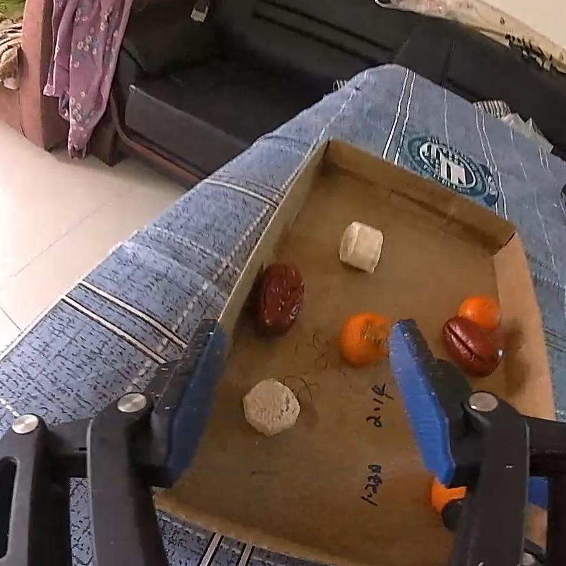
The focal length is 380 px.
[request] In terms of width, is the small red date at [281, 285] smaller than 2 in? Write 1 for yes and 0 for no.
[reply] 1
[request] quick one: in the image, would the small red date go down or up to get to the cardboard tray at [292, 493]?
[reply] Down
